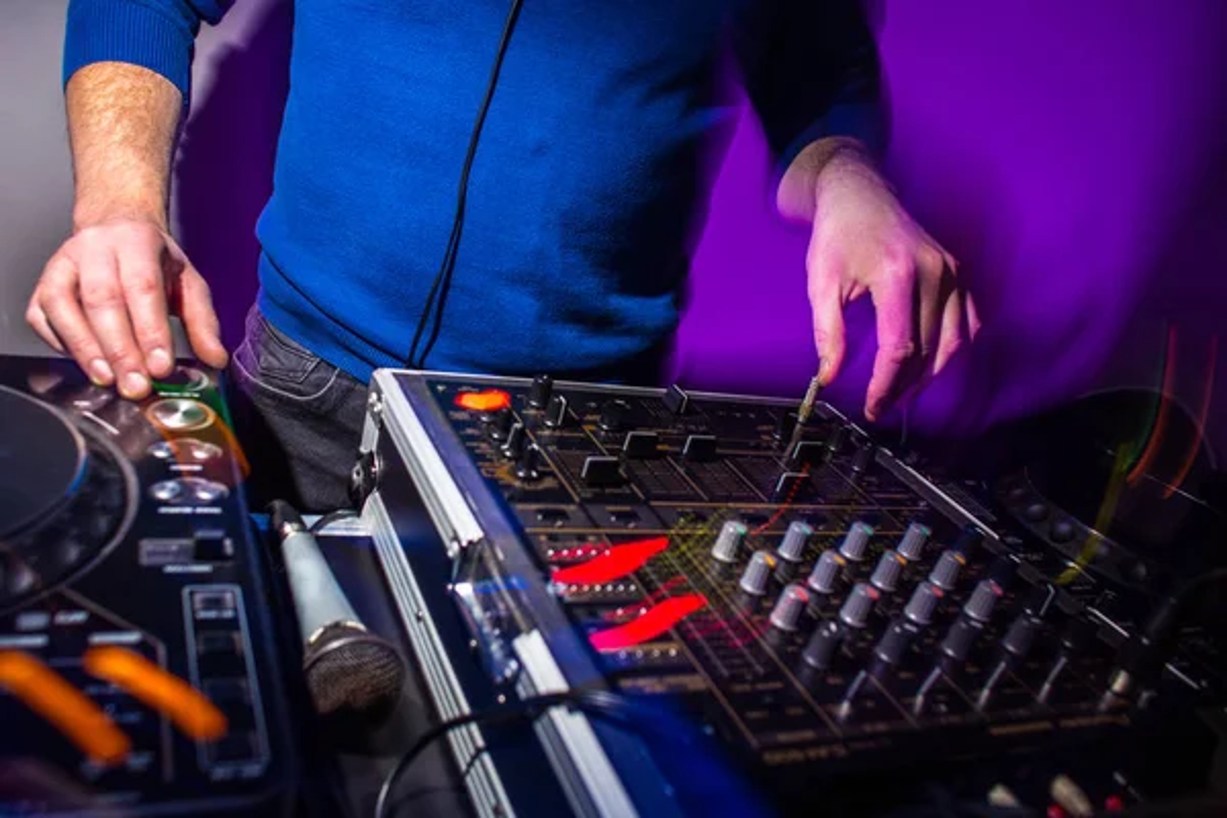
Range to the microphone?
(a) 32.5 centimeters
(b) 63.6 centimeters
Answer: b
Depth-wise, the spot at pixel [896, 311] or the spot at pixel [812, 690]: which comes first?
(a) the spot at pixel [812, 690]
(b) the spot at pixel [896, 311]
Answer: a
Compute the depth of the spot at pixel [25, 491] in camera coordinates.
(a) 59.4 centimeters
(b) 33.8 centimeters
(c) 19.2 centimeters
(d) 11.0 centimeters
Answer: a
What depth would a depth sensor at the camera report for the spot at pixel [33, 690]?
(a) 50.9 centimeters
(b) 16.8 centimeters
(c) 29.3 centimeters
Answer: a
